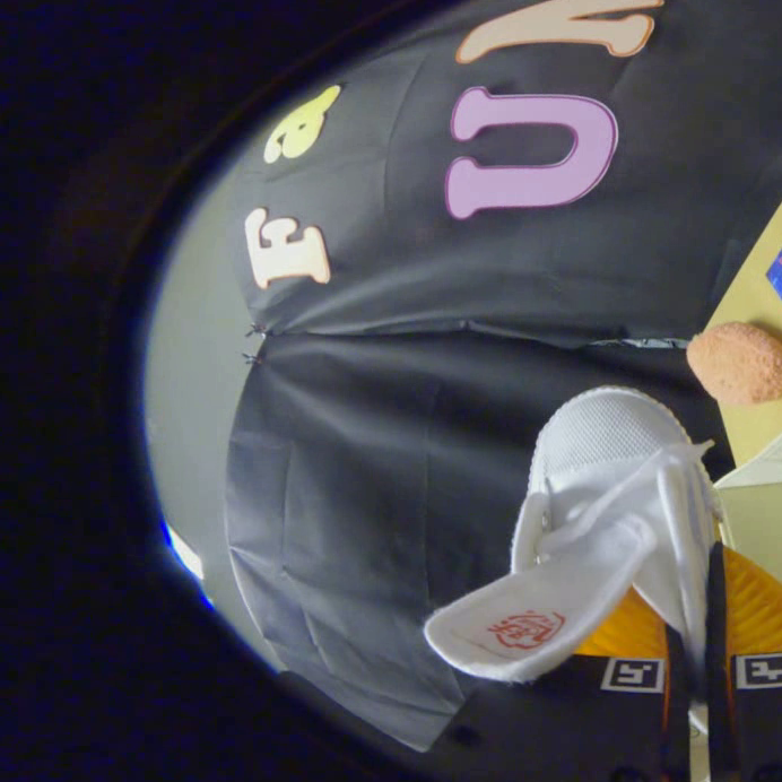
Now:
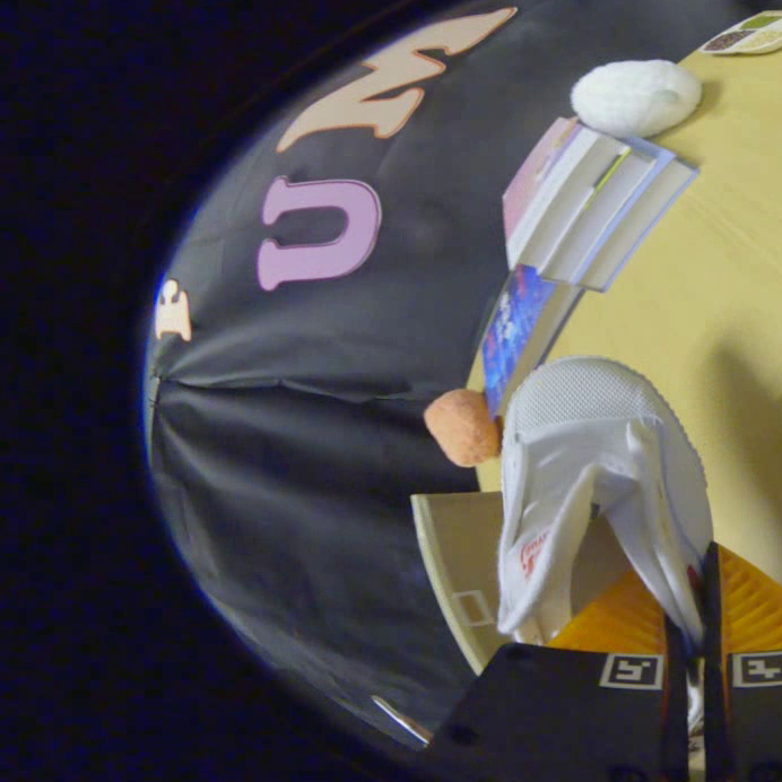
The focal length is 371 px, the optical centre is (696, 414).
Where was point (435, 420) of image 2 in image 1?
[708, 353]
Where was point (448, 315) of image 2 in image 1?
[692, 253]
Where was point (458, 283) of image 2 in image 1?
[709, 216]
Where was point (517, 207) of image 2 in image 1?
out of view
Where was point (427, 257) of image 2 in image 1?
[676, 184]
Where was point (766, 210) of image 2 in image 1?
out of view
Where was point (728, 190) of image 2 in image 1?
out of view
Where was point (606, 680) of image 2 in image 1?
on the gripper
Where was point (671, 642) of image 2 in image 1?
on the gripper
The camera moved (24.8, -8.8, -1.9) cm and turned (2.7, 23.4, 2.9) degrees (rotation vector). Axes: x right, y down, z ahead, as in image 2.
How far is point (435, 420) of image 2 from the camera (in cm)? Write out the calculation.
Match in image 1: (708, 353)
Lens distortion: too large to triangulate
Depth by eye ≈ 52.4 cm
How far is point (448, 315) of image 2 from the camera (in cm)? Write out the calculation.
Match in image 1: (692, 253)
Lens distortion: too large to triangulate
Depth by eye ≈ 66.7 cm
